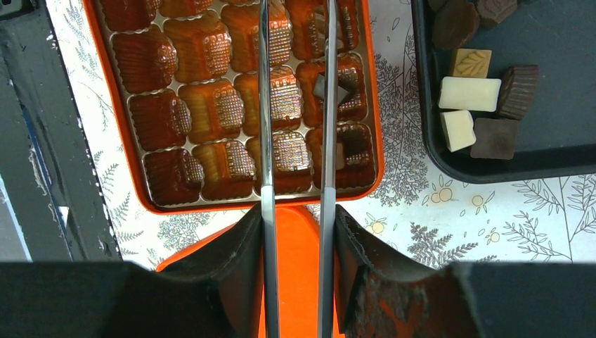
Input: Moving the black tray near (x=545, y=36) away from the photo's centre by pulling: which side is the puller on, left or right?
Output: right
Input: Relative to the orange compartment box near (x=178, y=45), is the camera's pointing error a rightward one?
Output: yes
